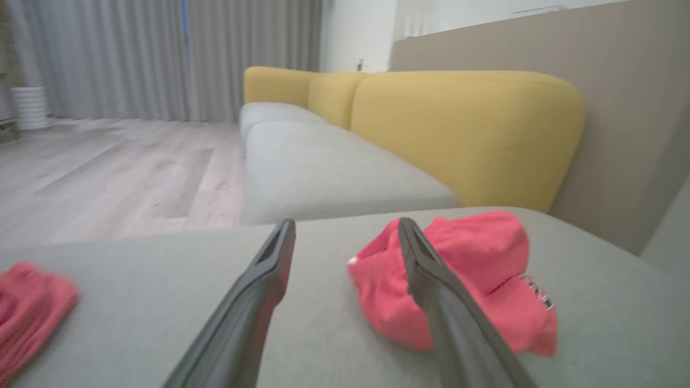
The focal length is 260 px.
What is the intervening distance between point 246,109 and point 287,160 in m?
1.59

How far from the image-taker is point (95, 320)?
8.74 inches

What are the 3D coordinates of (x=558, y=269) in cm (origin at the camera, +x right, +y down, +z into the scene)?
(30.4, 9.1, 36.9)

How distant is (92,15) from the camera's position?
2464mm

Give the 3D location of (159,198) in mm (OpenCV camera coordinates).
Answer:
(-901, -36, 1256)

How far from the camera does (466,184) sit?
2.584 ft

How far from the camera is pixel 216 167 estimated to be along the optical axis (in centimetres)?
173.2

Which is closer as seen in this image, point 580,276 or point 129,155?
point 580,276

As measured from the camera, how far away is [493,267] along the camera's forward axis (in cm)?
23.2

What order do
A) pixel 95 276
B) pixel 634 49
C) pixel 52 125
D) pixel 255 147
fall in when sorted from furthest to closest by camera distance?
pixel 52 125, pixel 255 147, pixel 634 49, pixel 95 276

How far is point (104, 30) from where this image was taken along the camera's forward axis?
2547 mm

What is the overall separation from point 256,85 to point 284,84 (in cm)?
26.1

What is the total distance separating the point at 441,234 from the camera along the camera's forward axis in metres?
0.24

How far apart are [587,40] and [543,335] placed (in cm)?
92.8

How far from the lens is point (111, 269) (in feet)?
0.93

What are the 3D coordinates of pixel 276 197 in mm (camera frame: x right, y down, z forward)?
(-160, -19, 611)

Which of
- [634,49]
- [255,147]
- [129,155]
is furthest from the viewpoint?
[129,155]

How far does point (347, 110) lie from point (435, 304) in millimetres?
1723

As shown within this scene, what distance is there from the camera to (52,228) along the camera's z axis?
94.7 cm

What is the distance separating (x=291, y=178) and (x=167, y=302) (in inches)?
18.02

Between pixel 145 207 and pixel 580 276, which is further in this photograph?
pixel 145 207

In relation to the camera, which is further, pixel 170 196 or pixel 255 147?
pixel 170 196

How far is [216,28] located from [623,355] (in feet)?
12.48
